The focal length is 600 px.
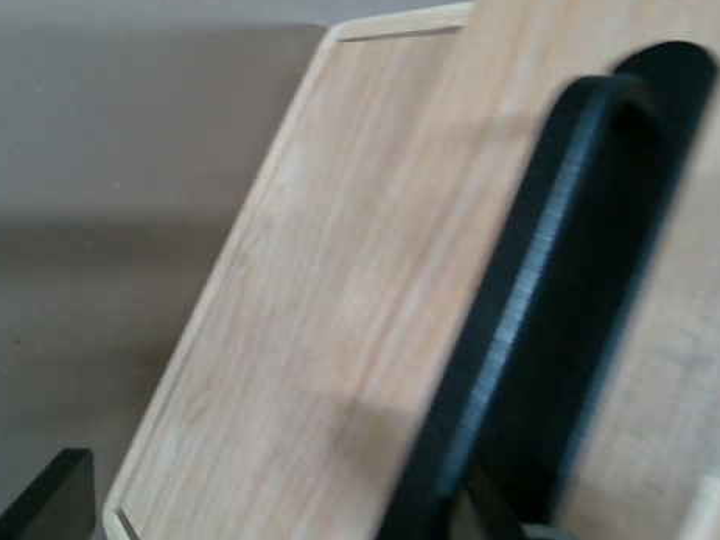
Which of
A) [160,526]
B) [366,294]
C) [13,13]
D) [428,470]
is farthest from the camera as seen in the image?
[160,526]

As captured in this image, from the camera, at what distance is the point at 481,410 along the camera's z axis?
0.131 metres

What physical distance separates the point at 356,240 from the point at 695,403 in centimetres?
16.5

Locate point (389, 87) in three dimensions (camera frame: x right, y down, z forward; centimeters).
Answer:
(1.4, -9.1, 29.7)

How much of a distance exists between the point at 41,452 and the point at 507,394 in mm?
294

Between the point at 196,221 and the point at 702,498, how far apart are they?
0.954 feet

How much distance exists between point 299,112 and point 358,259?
168 mm

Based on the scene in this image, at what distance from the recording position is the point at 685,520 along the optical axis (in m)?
0.132

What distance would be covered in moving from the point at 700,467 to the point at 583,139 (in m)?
0.072

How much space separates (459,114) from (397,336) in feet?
0.255

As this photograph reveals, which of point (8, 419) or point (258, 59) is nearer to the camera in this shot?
point (8, 419)

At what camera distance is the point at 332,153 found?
31.7 centimetres

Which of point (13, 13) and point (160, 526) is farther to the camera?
point (160, 526)

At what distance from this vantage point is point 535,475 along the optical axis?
146 millimetres

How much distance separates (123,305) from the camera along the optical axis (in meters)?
0.340

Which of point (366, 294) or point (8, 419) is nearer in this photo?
point (366, 294)

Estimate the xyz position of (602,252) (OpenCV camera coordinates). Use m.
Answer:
(0.056, -0.004, 0.145)

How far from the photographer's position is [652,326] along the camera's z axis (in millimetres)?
145

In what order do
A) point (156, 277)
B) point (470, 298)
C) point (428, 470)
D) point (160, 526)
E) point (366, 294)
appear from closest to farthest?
point (428, 470) < point (470, 298) < point (366, 294) < point (160, 526) < point (156, 277)

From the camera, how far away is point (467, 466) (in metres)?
0.133

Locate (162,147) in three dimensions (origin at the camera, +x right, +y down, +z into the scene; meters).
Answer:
(-0.112, -0.070, 0.330)

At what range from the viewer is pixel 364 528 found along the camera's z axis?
19.9cm

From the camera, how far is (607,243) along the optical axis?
0.145m
